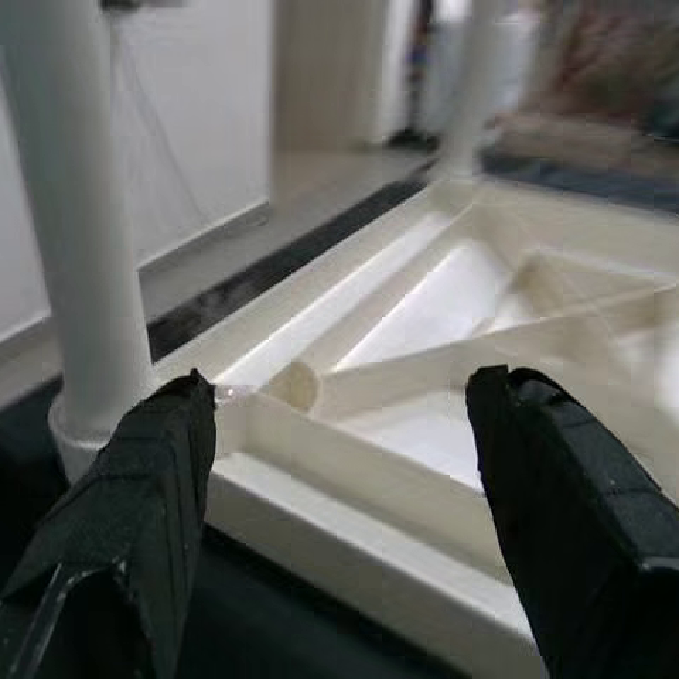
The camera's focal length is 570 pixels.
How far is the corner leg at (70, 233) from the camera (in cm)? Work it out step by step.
Actual size ≈ 3.4 cm
Edges: (37, 239), (129, 224)
Size in the image = √((129 − 37)² + (239 − 224)²) = 93 px
Depth = focal length × actual size / size in the image = 570 × 3.4 / 93 = 20.8 cm
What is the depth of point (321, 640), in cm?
20.3
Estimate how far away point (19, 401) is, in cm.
32.4
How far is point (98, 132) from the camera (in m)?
0.192
